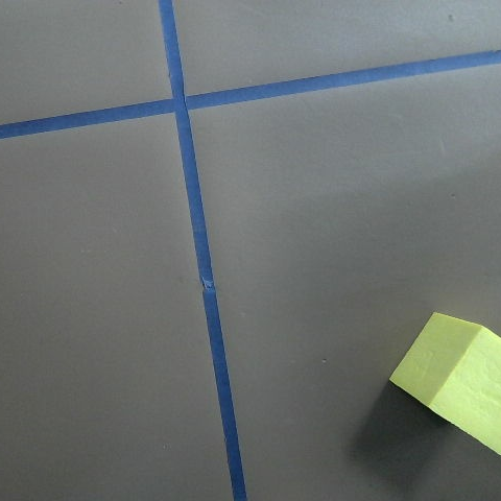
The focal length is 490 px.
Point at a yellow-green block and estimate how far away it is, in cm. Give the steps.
Pixel: (460, 370)
Opposite edges: (445, 419), (499, 338)
Size in the image = √((499 − 445)² + (419 − 338)²) = 97 px
True size ≈ 6.0 cm
Depth = focal length × true size ÷ size in the image = 490 × 6.0 ÷ 97 = 30.3 cm
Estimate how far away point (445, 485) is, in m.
0.365
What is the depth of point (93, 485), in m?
0.361
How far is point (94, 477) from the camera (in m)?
0.361
